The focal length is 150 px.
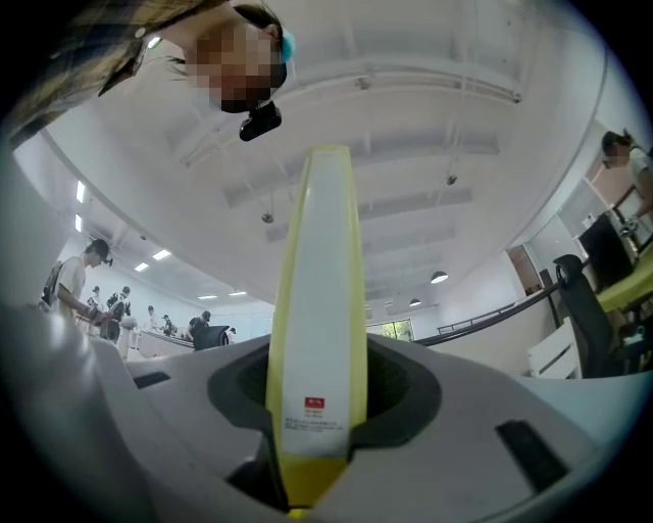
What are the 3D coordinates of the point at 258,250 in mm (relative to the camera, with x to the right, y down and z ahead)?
(-1781, -214, 3790)

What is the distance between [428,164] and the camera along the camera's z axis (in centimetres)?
233.3

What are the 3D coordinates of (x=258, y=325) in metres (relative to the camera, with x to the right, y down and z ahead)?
(-2.563, 2.477, 5.208)

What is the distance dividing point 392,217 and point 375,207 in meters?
0.488

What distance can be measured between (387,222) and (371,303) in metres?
3.634

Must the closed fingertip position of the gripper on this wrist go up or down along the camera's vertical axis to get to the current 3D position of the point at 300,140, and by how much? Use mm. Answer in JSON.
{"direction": "up", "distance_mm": 1838}

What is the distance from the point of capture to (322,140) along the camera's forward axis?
2.002 meters

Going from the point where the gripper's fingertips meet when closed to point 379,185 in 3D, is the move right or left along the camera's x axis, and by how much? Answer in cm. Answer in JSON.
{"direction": "right", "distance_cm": 104.5}

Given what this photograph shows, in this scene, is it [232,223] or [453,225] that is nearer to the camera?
[232,223]

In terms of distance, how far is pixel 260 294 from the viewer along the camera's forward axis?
388.4 cm

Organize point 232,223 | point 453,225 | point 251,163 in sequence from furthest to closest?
point 453,225 → point 232,223 → point 251,163

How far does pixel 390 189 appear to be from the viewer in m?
2.927

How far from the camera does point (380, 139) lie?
2003 mm

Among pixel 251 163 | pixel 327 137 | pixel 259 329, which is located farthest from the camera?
pixel 259 329

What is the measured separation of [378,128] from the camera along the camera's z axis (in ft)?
6.013

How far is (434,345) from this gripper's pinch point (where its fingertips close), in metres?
0.688

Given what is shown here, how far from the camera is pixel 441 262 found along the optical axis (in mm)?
4706

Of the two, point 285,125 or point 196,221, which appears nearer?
point 285,125

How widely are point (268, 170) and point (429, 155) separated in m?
2.763

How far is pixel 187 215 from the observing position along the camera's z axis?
2069 mm

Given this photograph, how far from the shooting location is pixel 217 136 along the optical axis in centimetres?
147.5

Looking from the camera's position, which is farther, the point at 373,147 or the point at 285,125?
the point at 373,147

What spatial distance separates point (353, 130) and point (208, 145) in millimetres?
2124

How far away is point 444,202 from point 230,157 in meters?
4.490

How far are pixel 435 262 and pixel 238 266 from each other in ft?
19.798

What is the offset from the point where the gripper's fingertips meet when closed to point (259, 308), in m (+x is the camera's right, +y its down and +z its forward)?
(-2.618, 1.888, 5.431)

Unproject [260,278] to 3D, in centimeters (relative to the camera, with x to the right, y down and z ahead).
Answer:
(-175.7, 51.0, 385.2)
